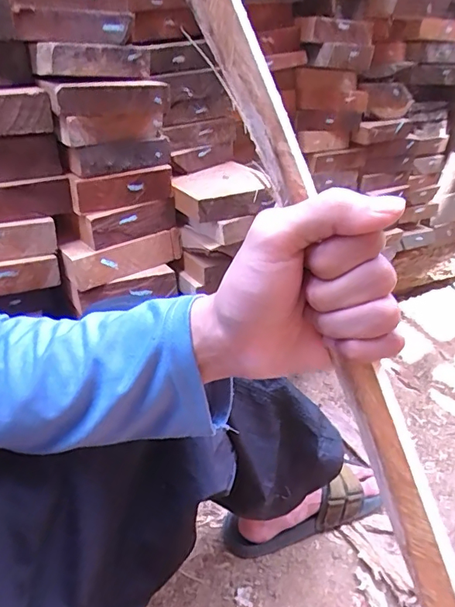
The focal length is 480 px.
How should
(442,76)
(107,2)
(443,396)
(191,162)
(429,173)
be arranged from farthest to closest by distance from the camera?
(443,396)
(429,173)
(442,76)
(191,162)
(107,2)

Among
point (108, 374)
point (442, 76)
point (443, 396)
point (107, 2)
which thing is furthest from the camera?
point (443, 396)

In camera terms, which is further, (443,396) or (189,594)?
(443,396)

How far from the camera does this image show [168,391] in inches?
11.69

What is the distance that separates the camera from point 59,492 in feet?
1.18

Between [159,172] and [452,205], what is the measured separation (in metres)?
0.77

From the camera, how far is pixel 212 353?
0.27m

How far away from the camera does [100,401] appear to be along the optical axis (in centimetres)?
30.6

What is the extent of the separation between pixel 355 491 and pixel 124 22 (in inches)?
27.37

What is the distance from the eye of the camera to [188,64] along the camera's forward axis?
59.5cm

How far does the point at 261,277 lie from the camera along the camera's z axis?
0.23 metres

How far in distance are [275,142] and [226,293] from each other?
0.08 meters

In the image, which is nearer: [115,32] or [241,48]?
[241,48]

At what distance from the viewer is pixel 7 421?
326 millimetres

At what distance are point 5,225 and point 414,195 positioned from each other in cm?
75.1

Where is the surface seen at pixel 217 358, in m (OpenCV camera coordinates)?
(-0.006, 0.031, 0.273)

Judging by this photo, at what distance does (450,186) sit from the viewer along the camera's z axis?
1047mm

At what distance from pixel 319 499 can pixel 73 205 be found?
53.6cm

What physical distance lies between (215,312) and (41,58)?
387 millimetres

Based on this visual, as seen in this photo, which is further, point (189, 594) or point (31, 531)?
point (189, 594)

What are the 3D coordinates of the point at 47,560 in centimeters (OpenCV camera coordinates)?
(-13.6, 19.5, 36.4)

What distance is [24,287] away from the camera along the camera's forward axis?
0.57 meters

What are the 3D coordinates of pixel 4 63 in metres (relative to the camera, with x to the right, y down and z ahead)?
(-0.238, -0.255, 0.514)
